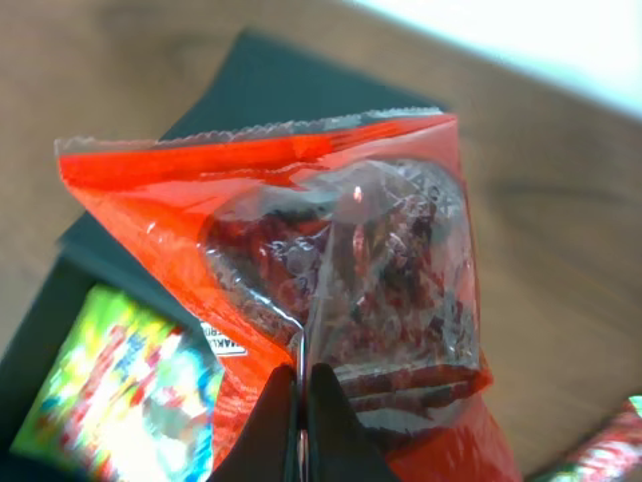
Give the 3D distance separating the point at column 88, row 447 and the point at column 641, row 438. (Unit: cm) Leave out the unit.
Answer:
40.7
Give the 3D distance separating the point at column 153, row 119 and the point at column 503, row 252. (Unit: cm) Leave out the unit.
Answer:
32.3
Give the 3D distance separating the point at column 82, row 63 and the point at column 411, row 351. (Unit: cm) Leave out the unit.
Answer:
44.0
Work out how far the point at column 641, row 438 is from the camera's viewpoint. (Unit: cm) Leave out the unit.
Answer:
31.5
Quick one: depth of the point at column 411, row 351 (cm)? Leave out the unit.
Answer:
10.5
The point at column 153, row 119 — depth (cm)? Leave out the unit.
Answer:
39.0
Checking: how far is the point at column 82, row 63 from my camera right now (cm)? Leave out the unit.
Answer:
40.5
